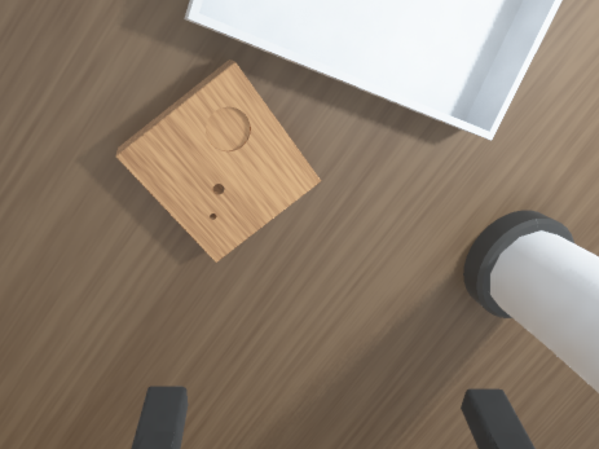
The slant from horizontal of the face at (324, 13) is 0°.
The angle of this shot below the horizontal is 61°.
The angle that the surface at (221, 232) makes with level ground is 0°.
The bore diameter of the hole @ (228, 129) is 3 cm.
